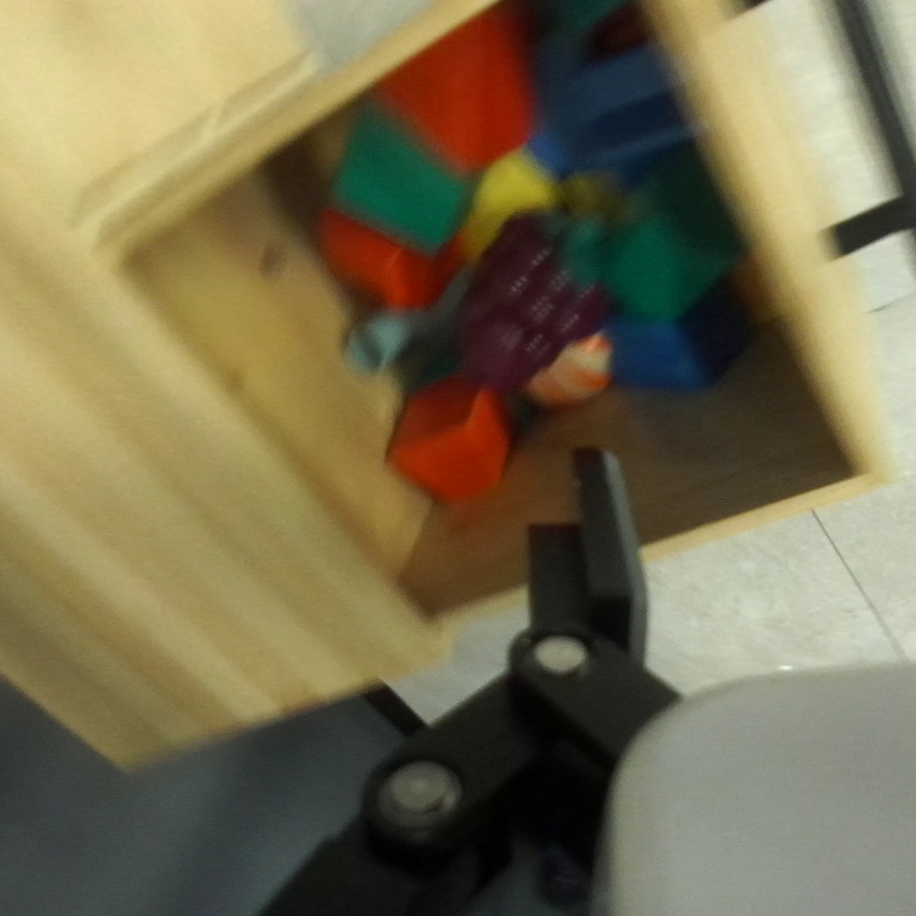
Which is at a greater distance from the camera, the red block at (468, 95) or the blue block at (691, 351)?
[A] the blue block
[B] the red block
A
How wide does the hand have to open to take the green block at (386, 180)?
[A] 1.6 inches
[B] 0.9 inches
A
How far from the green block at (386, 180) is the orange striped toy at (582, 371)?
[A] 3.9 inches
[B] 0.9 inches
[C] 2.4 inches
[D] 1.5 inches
A
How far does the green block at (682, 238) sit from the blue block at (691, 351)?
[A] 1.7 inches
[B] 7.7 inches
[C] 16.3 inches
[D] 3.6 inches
A
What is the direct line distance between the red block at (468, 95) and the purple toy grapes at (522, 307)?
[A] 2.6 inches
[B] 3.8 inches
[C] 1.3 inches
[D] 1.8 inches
A
